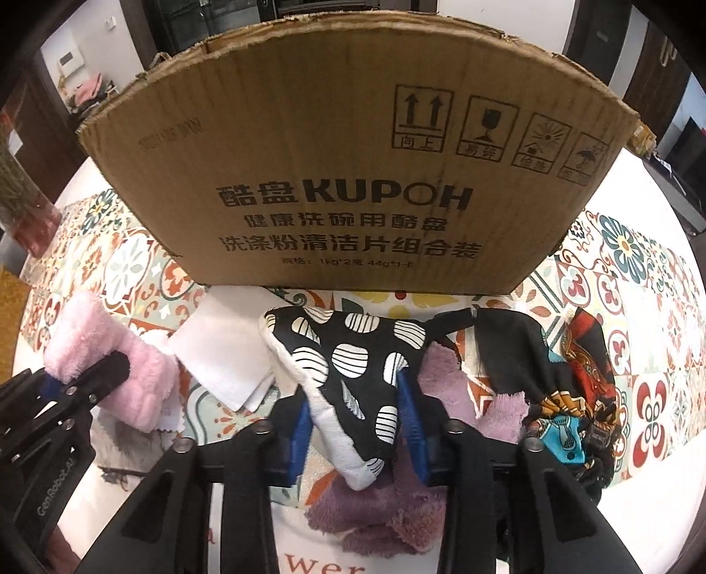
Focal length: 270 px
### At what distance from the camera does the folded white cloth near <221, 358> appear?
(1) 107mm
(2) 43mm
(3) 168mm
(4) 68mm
(3)

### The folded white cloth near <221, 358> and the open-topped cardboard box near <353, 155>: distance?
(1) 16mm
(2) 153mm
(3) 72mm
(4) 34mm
(2)

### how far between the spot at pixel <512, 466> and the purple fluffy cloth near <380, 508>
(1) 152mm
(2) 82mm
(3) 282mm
(2)

